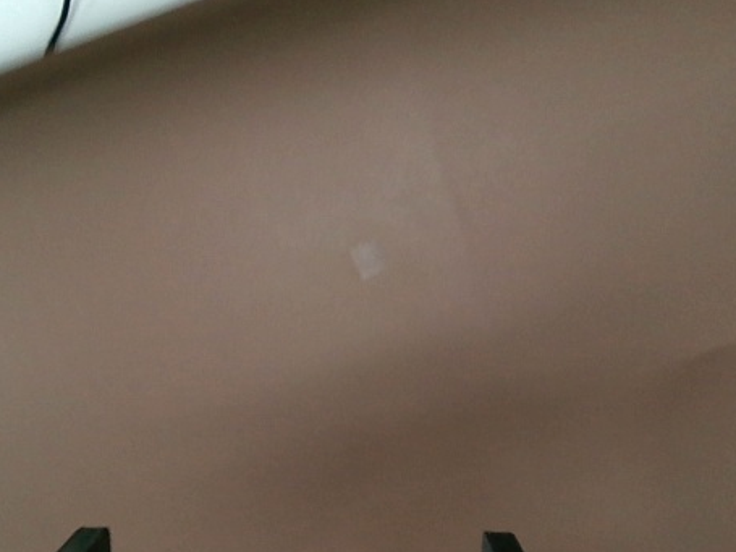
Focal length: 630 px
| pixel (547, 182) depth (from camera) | 22.6 inches. |
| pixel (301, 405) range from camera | 23.1 inches. |
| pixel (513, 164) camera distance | 22.6 inches. |
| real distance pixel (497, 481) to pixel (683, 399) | 7.3 inches. |
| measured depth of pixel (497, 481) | 23.1 inches. |
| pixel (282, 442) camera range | 23.2 inches. |
